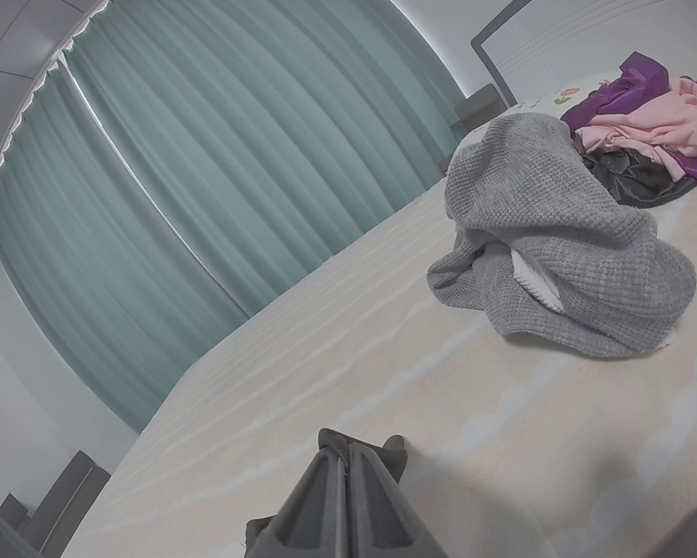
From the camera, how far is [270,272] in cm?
133.1

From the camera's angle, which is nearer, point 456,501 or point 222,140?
point 456,501

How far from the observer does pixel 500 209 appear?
155mm

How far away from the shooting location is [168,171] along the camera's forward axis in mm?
1150

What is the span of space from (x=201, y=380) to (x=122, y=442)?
1.861 metres

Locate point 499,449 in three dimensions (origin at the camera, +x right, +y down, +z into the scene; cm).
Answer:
(8.0, 8.5, 10.2)

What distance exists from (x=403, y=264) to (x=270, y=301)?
1.090m

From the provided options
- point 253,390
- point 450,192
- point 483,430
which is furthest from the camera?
point 253,390

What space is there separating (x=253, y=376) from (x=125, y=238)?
148.2cm

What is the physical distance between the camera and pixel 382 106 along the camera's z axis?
4.044 feet

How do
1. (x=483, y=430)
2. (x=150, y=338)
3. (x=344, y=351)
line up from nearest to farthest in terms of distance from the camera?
1. (x=483, y=430)
2. (x=344, y=351)
3. (x=150, y=338)

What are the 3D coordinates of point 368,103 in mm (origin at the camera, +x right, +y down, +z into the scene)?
(110, -923, 1223)

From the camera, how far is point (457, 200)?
0.192 metres

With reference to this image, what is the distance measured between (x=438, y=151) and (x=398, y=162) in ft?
0.867

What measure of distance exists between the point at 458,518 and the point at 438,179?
1512 mm

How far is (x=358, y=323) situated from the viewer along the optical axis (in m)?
0.341

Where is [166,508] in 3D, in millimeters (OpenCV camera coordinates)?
(-235, 282, 196)

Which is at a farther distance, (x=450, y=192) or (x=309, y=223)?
(x=309, y=223)

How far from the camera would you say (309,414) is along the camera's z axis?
22.5 centimetres

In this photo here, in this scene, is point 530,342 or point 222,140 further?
point 222,140

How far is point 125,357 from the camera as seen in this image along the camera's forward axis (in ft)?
4.598

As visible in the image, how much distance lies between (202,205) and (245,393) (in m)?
1.187

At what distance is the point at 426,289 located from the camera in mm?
304
